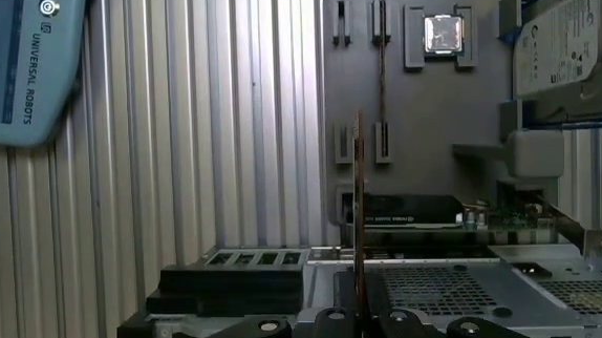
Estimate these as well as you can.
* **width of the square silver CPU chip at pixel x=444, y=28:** 3.2 centimetres
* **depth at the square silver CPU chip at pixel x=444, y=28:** 36.3 centimetres
